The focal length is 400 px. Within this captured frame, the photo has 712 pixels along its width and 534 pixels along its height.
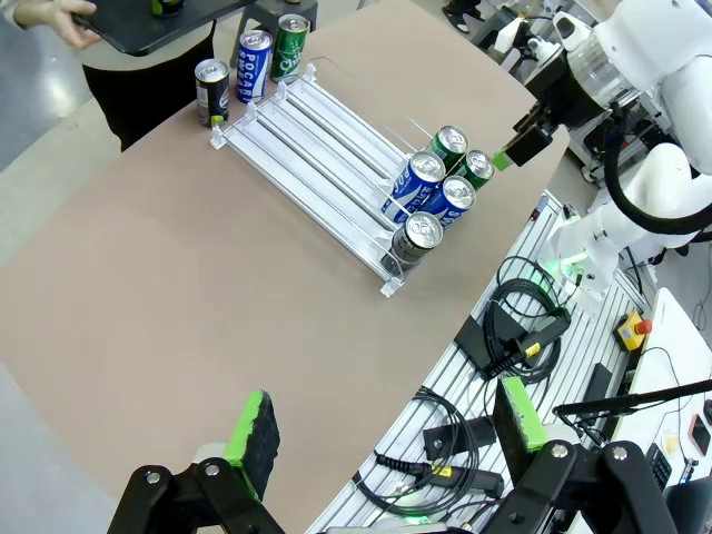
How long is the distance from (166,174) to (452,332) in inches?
20.27

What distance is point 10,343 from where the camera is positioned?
42.4 centimetres

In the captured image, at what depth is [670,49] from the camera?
0.846 ft

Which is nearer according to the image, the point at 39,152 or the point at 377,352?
the point at 377,352

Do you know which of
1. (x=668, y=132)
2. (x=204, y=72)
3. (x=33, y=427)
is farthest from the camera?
(x=668, y=132)

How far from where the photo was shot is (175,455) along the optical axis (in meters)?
0.456

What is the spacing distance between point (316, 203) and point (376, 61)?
1.268 ft

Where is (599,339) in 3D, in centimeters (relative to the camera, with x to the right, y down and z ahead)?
(62.1, 17.4, 89.1)

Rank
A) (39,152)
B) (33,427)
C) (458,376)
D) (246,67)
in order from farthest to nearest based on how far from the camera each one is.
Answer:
(39,152), (33,427), (458,376), (246,67)

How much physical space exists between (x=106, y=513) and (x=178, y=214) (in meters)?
1.207

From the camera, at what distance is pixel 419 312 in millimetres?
617

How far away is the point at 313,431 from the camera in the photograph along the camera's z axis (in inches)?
20.38

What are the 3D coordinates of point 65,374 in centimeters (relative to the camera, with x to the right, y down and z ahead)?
(-40.0, 14.1, 44.1)

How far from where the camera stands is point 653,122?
169.4 centimetres

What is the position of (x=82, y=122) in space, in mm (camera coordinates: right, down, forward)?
(-1241, -677, 1451)

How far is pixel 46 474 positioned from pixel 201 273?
124.6 centimetres

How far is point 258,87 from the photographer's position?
62.7 centimetres

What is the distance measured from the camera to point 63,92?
1.466 metres

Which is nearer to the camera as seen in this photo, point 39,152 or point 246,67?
point 246,67

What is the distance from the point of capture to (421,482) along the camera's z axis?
0.644 meters

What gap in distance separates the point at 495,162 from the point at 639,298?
0.860 meters

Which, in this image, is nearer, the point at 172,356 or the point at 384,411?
the point at 172,356

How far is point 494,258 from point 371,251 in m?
0.236
